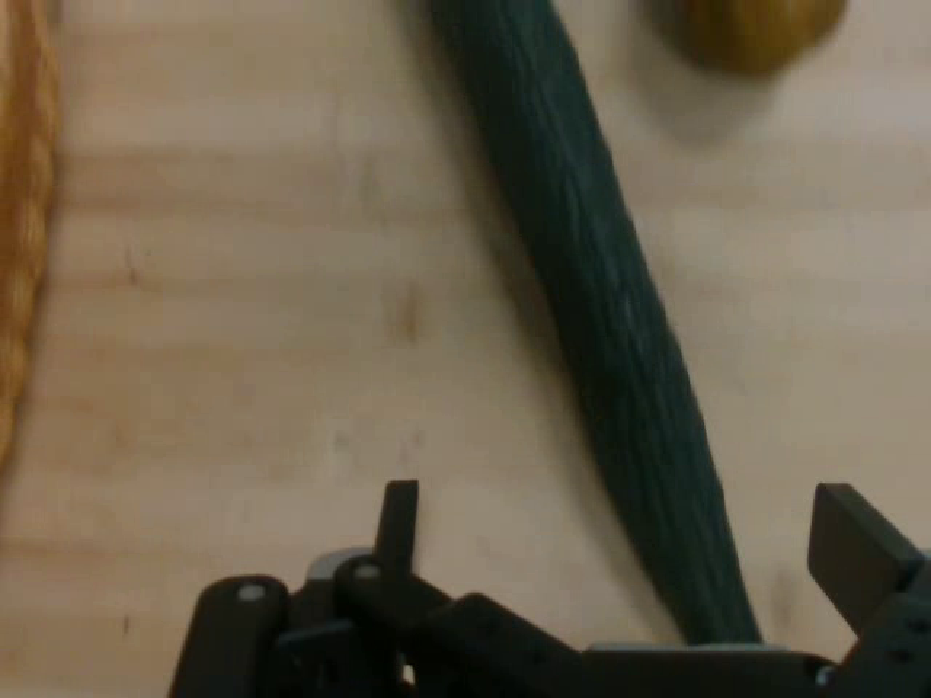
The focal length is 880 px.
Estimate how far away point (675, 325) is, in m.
0.301
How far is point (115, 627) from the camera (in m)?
0.309
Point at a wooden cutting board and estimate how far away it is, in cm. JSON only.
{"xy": [293, 319], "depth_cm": 31.5}
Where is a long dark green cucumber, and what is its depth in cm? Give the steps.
Location: (512, 51)
Edge pixels: (559, 333), (658, 296)
Size in the image = sqrt((658 - 559)^2 + (333 - 296)^2) = 106 px
Real size ≈ 3.3 cm
Distance from the camera = focal length * real size / size in the image = 880 * 3.3 / 106 = 27.4 cm
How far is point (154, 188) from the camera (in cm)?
32.4
